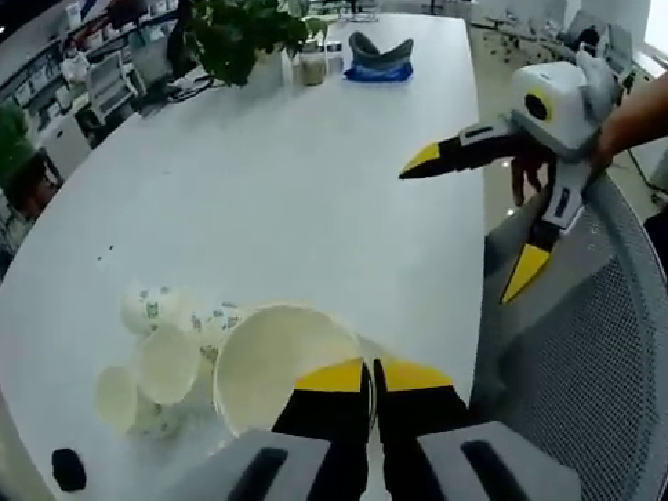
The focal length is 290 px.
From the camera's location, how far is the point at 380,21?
1.182 metres

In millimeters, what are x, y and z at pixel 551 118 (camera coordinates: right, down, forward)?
(158, -95, 154)

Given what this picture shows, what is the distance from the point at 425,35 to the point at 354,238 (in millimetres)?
1116

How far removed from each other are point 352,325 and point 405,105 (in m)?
0.487

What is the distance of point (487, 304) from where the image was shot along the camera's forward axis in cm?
31.8

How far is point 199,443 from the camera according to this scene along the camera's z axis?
24.3cm

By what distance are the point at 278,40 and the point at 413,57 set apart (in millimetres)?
446

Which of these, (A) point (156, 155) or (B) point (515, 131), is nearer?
(B) point (515, 131)

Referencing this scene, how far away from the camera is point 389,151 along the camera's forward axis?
0.471 metres

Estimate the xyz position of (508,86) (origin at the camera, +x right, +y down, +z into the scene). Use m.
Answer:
(1.719, -1.622, 2.193)

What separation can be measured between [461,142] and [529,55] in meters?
4.235

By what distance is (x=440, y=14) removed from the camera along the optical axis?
2204 mm

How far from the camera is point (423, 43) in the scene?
86.3cm

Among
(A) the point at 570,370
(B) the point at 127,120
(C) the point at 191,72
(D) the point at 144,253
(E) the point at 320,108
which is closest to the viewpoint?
(A) the point at 570,370

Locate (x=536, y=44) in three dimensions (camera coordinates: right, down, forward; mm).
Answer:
(2646, -2713, 2461)

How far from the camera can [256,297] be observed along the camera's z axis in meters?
0.344

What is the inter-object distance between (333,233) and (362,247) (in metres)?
0.045

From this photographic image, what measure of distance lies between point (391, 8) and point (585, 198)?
3436 mm

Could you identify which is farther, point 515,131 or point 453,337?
point 453,337

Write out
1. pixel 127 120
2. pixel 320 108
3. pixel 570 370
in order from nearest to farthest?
pixel 570 370, pixel 320 108, pixel 127 120

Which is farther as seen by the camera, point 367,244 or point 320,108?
point 320,108

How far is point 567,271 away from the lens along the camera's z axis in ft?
0.725

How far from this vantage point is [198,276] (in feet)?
1.225
